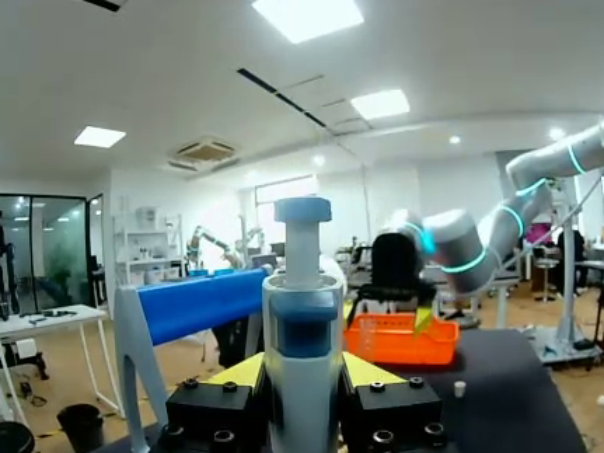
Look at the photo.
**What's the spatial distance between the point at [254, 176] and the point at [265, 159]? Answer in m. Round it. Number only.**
1.07

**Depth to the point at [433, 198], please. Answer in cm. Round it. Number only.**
510

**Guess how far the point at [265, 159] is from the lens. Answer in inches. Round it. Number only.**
190

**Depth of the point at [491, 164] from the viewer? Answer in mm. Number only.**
4677

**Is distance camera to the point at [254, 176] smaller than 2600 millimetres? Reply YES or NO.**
NO

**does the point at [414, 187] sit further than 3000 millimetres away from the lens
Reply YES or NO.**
YES

